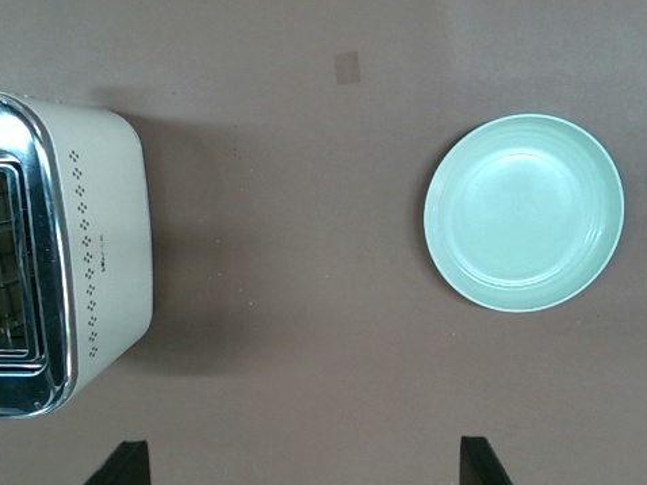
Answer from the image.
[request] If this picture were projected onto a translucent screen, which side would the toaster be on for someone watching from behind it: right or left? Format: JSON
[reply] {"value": "right"}
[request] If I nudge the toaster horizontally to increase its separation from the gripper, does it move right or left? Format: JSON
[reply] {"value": "left"}
